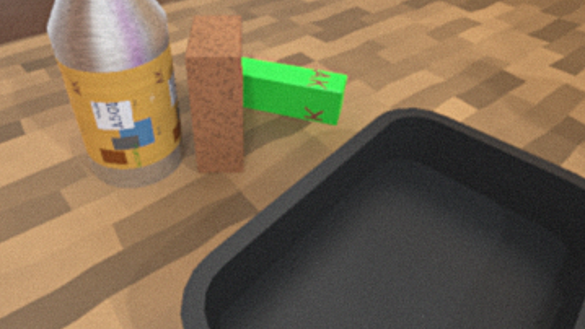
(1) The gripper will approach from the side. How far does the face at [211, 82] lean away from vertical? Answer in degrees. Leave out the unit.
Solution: 0
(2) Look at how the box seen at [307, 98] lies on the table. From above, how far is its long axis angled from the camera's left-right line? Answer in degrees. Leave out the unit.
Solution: 15
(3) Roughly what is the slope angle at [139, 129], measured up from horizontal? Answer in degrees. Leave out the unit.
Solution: 90
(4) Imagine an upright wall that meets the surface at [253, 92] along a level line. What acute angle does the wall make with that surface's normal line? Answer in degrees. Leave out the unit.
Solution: 90
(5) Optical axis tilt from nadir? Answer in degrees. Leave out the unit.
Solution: 46
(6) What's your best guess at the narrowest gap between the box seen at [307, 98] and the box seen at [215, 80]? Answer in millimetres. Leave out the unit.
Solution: 17
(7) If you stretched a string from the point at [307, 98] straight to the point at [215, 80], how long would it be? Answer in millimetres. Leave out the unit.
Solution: 87
